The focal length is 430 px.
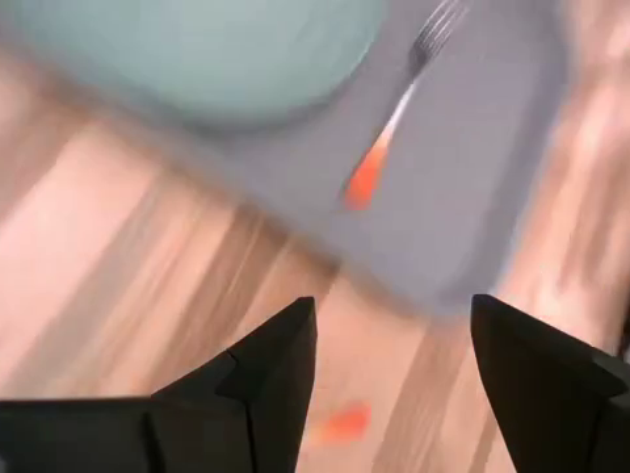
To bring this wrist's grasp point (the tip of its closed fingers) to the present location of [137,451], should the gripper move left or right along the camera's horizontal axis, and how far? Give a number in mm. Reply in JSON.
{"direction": "left", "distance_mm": 36}

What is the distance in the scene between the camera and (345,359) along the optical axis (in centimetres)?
29.8

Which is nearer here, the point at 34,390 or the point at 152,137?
the point at 34,390

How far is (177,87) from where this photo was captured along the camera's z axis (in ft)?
0.890

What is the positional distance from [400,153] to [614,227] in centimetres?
29.9

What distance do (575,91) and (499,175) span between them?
6.89 inches

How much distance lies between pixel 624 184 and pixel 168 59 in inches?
19.60

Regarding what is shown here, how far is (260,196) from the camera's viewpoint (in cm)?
28.9

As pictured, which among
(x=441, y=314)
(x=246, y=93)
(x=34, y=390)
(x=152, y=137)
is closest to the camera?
(x=34, y=390)

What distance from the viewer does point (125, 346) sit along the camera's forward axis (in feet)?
0.806

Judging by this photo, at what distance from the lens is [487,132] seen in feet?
1.253

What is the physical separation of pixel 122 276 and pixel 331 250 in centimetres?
13.2

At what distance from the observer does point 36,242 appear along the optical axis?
236 millimetres

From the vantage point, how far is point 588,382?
0.192 ft

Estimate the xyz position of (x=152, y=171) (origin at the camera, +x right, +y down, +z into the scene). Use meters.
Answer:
(-0.096, -0.039, 0.263)

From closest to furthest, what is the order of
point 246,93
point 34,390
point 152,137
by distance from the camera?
point 34,390 → point 152,137 → point 246,93

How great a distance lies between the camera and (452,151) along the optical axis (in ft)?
1.183

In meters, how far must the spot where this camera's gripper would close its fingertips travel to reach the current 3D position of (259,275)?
0.182

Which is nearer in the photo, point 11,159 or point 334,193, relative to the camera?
point 11,159

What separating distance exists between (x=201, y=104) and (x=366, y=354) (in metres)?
0.202

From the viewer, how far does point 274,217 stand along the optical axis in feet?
0.944

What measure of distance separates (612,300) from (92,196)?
0.493 metres

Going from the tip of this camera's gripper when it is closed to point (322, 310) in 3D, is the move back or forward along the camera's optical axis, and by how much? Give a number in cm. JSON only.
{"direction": "forward", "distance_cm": 18.7}

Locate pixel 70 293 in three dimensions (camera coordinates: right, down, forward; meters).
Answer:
(-0.130, 0.031, 0.239)

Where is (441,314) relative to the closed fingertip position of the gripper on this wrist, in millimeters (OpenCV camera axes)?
(78, 40, 213)

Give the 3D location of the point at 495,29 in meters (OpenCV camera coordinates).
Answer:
(0.177, -0.203, 0.402)

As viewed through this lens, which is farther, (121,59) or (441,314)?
(441,314)
